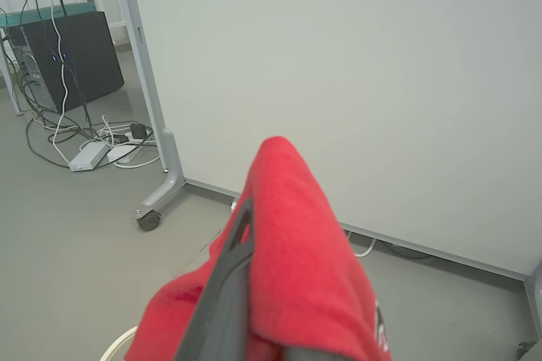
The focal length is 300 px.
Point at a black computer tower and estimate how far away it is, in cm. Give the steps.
Location: (92, 68)
Edge pixels: (20, 72), (113, 45)
Size in the image = sqrt((113 - 20)**2 + (72 - 45)**2) = 97 px
Real size ~ 52.5 cm
Distance = focal length * real size / size in the image = 300 * 52.5 / 97 = 162.4 cm
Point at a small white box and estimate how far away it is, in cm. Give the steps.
Location: (94, 150)
Edge pixels: (76, 171), (103, 142)
Size in the image = sqrt((103 - 76)**2 + (171 - 142)**2) = 40 px
Real size ~ 16.4 cm
Distance = focal length * real size / size in the image = 300 * 16.4 / 40 = 123.0 cm
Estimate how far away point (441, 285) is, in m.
0.684
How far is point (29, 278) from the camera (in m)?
0.725
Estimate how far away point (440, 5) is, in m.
0.431
